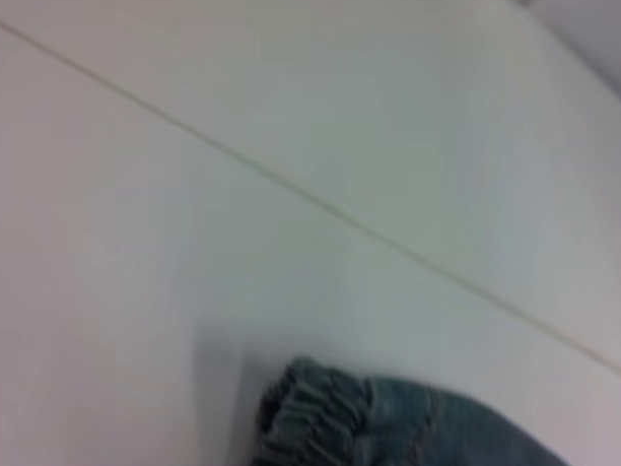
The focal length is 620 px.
Find the depth of the surface at column 193, row 153. A rough figure will do. The surface at column 193, row 153 sits about 13 inches away.
Is the distance from the camera to the surface at column 346, row 288 greater than the distance to the surface at column 273, row 10? No
Tell me the distance from the viewpoint to the surface at column 564, row 39. A rough figure will do. It's roughly 34 inches from the lens.
Say the depth of the surface at column 349, row 17. A rough figure will do. It's 21 inches away.
